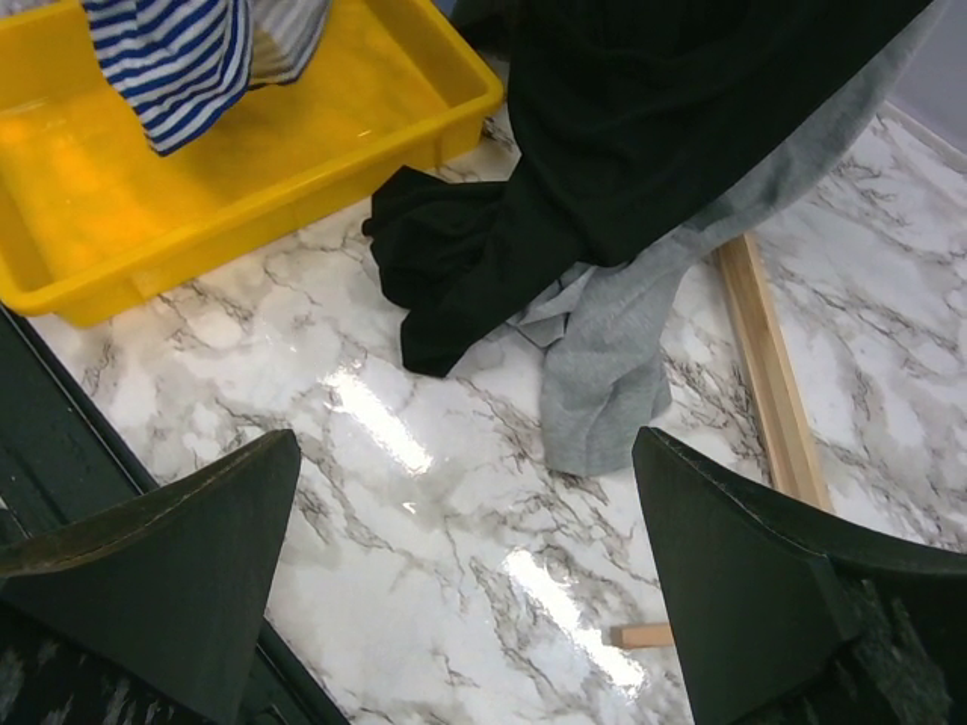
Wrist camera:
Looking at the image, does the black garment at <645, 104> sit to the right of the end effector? Yep
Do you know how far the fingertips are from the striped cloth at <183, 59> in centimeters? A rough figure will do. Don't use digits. Thirty-two centimetres
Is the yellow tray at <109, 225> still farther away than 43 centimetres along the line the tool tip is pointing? Nope
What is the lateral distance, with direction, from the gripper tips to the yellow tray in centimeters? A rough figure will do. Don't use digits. Twenty-eight centimetres left
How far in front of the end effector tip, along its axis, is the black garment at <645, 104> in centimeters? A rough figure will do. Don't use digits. Twenty-six centimetres
